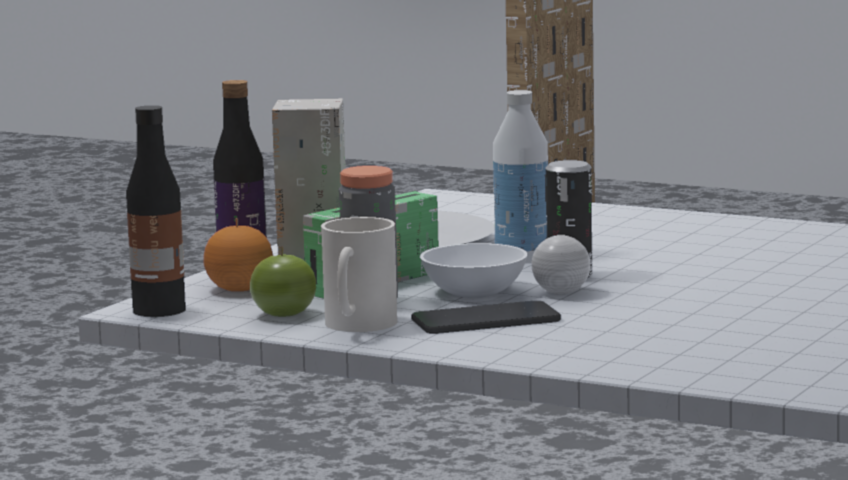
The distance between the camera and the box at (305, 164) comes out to 2.7m.
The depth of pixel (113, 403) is 5.1m.
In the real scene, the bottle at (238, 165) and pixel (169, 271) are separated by 0.2m, point to point.
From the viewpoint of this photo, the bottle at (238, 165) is 2.7m away.
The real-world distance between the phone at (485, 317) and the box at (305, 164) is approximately 0.3m.
